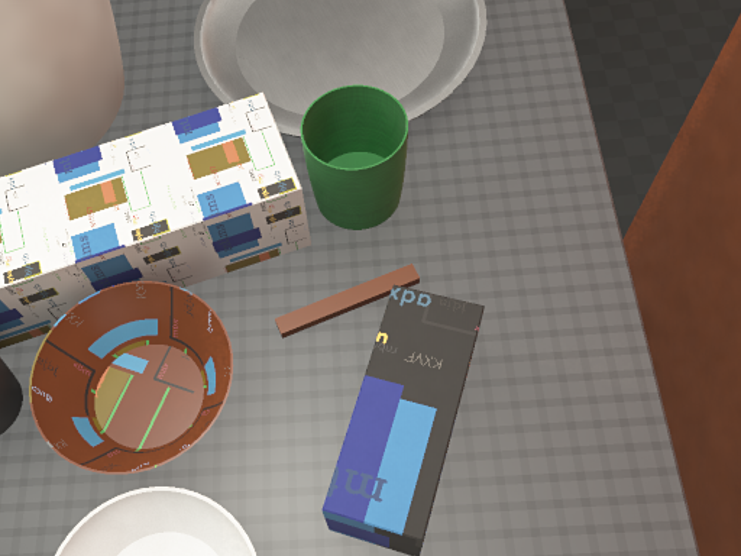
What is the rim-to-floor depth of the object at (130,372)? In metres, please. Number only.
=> 0.034
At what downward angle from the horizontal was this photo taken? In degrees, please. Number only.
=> 60
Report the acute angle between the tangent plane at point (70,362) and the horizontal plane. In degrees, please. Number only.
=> 56
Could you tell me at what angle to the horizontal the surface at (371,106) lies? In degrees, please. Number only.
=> 89
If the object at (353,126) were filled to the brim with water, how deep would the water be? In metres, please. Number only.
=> 0.055
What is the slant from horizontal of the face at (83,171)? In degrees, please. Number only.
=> 0
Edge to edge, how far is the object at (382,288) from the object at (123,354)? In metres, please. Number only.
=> 0.040
